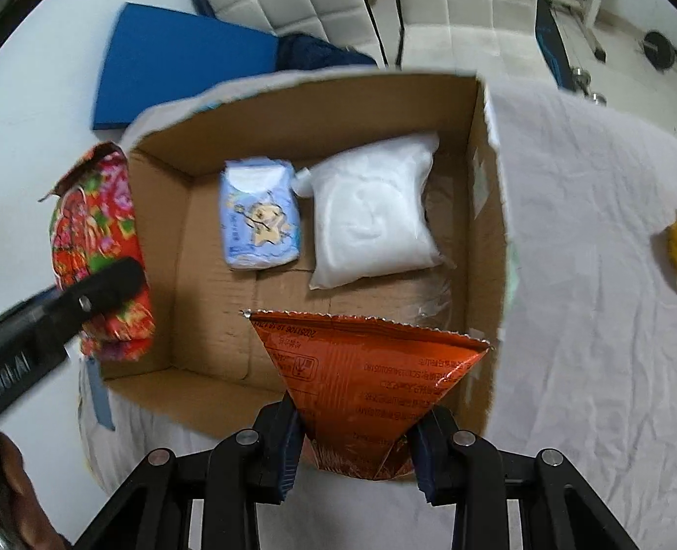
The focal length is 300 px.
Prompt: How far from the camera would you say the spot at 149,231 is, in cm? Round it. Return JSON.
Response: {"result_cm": 28}

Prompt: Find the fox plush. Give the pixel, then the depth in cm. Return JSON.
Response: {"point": null, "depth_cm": null}

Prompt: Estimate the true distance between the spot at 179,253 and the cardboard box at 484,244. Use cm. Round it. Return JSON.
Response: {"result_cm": 32}

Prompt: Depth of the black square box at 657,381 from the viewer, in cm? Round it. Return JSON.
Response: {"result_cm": null}

